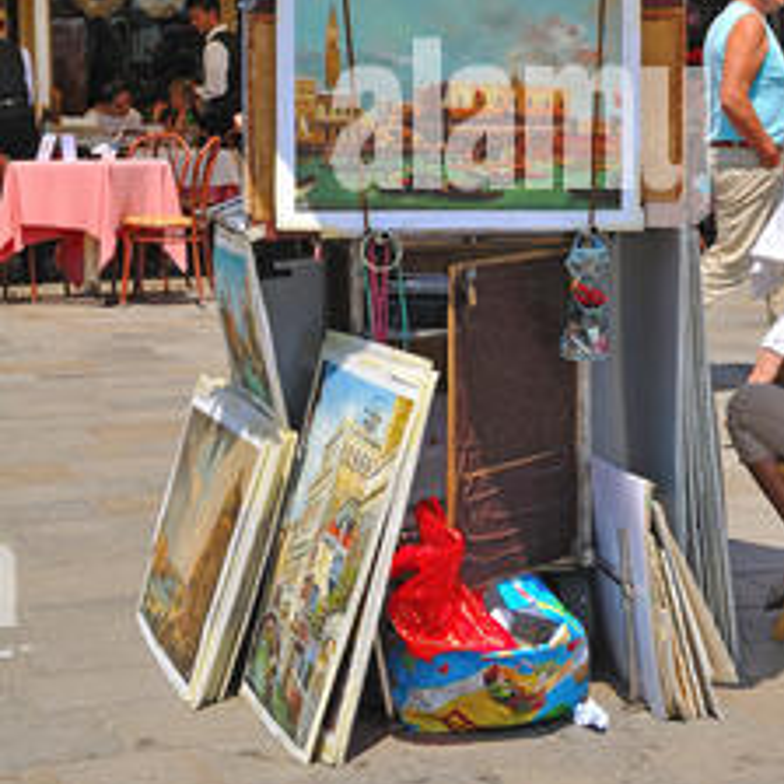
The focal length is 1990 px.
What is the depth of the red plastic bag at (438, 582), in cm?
403.5
